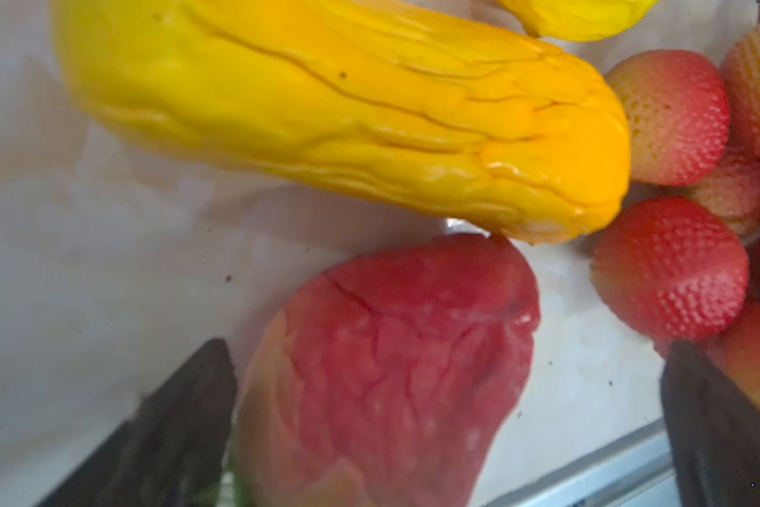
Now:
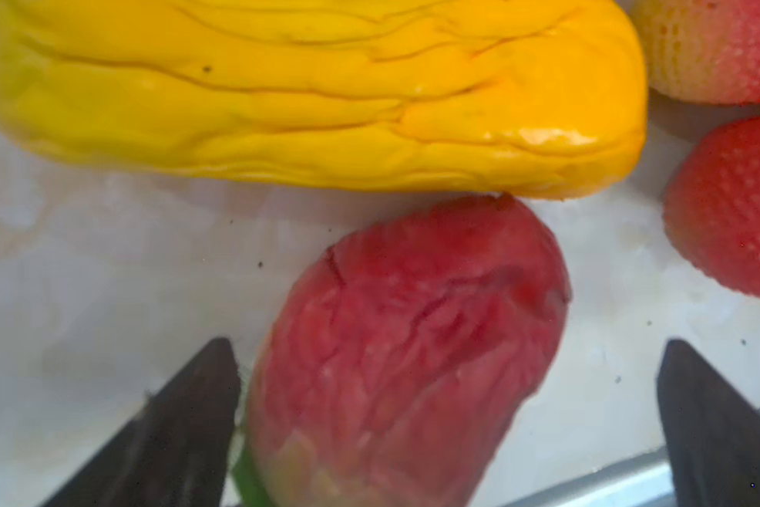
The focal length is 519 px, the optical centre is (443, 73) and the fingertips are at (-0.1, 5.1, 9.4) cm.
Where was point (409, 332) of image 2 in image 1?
[447, 360]
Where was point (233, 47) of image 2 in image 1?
[362, 60]
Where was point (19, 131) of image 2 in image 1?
[112, 95]
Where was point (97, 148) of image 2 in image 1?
[219, 131]
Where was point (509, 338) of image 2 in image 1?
[506, 368]
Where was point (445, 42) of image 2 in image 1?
[519, 95]
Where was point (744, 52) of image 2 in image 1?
[683, 146]
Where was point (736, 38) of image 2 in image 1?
[680, 135]
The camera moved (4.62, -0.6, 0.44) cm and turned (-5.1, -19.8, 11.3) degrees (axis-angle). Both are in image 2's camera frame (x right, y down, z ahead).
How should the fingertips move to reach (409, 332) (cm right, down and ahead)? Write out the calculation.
In image 1: (447, 360)
Lens distortion: small
Corrected for the turn = (447, 360) rotated by (5.1, 19.8, -11.3) degrees = (685, 298)
Shift in x = 685 − 409 = 276 px
Pixels from centre = 685 − 443 = 242 px
Depth = (focal length × move right − pixels from centre × move ahead) / shift = (519 × 4.62 − 242 × 0.44) / 276 = (2397.78 − 106.48) / 276 = 2291.3 / 276 = 8.3 cm
Right of the camera ≈ -0.5 cm
Down from the camera ≈ 3.9 cm
Offset = (right, down, depth) − fingertips = (-0.5, 3.9, 8.3) − (-0.1, 5.1, 9.4) = (-0.4, -1.2, -1.1) cm
Is that point where the fingertips would close? maybe
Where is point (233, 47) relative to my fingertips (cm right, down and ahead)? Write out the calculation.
In image 1: (362, 60)
Lens distortion: small
Corrected for the turn = (362, 60) rotated by (5.1, 19.8, -11.3) degrees = (537, 12)
Shift in x = 537 − 233 = 304 px
Pixels from centre = 537 − 443 = 94 px
Depth = (focal length × move right − pixels from centre × move ahead) / shift = (519 × 4.62 − 94 × 0.44) / 304 = (2397.78 − 41.36) / 304 = 2356.42 / 304 = 7.8 cm
Right of the camera = (x − centre x) × depth / focal length = (233 − 443) × 7.8 / 519 = -3.2 cm
Down from the camera = (y − centre y) × depth / focal length = (47 − 73) × 7.8 / 519 = -0.4 cm
Offset = (right, down, depth) − fingertips = (-3.2, -0.4, 7.8) − (-0.1, 5.1, 9.4) = (-3.1, -5.5, -1.6) cm
Is that point where the fingertips would close? no
